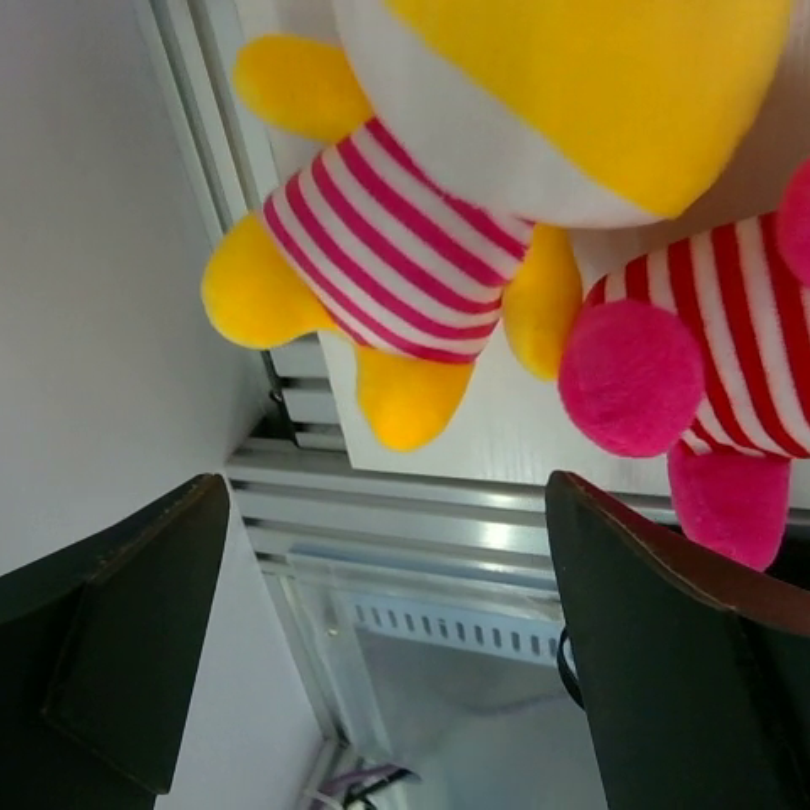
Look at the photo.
If the picture were flipped upside down, would the yellow toy located at (481,125) be below the pink toy located at (745,350)?
Answer:
yes
If the image were rotated 180 degrees in its own plane, which side of the yellow toy located at (481,125) would the pink toy located at (745,350) be on, right or left?
Answer:
left
If this image were displayed mirrored, would the pink toy located at (745,350) show up on the left or right half?
Answer:
left
